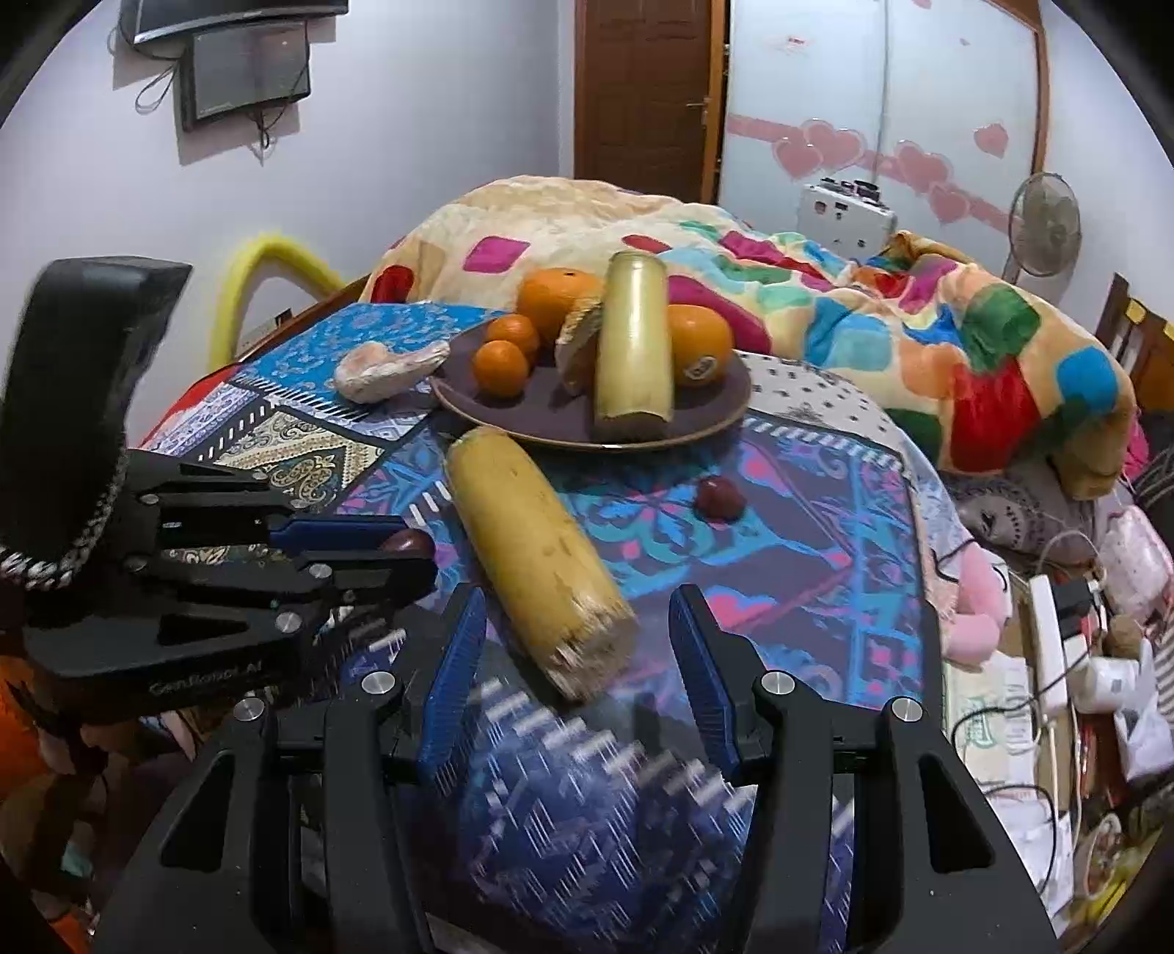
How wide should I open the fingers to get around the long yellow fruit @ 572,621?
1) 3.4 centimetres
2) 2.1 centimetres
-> 1
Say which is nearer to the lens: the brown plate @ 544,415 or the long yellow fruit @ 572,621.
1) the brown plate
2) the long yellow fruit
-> 2
